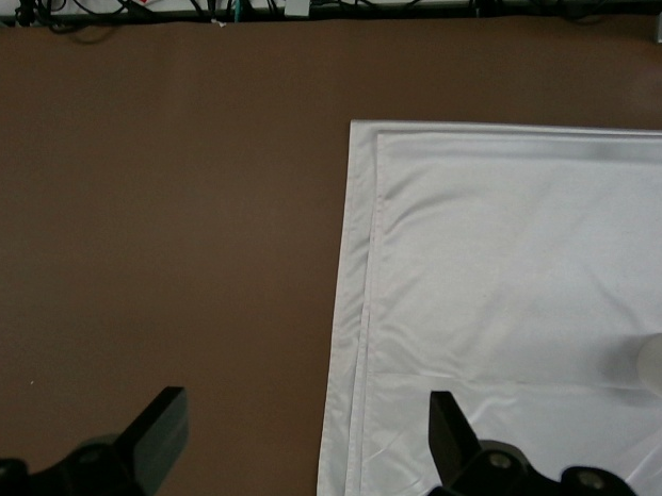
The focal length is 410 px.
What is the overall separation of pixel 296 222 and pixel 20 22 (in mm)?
598

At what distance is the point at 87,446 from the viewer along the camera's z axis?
0.352ft

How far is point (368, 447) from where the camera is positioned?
60.2cm

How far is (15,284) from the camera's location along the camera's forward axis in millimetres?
711

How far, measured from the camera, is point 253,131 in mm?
645

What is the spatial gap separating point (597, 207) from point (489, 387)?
0.291m

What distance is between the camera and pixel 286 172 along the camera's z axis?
635 millimetres

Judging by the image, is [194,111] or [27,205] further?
[27,205]

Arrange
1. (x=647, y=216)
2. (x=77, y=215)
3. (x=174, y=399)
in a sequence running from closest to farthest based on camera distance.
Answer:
(x=174, y=399)
(x=647, y=216)
(x=77, y=215)

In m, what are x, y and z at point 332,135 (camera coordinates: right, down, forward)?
(0.002, -0.169, 0.624)

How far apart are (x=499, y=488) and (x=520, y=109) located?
591mm

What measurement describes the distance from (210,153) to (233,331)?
0.283 meters

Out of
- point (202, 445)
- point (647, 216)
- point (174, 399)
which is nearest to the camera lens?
point (174, 399)

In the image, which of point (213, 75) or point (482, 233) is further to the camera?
point (213, 75)

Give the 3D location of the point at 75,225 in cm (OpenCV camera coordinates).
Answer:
(-43.0, -3.9, 69.4)

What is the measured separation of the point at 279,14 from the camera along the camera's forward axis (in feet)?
2.141

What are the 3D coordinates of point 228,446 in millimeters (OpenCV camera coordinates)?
(-160, 312, 641)

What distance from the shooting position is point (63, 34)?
70.2 cm

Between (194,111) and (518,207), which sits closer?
(518,207)

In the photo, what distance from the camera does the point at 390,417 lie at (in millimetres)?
599

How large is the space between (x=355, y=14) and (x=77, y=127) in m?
0.494

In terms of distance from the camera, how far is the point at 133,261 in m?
0.675

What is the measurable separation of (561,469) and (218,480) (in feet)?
1.664
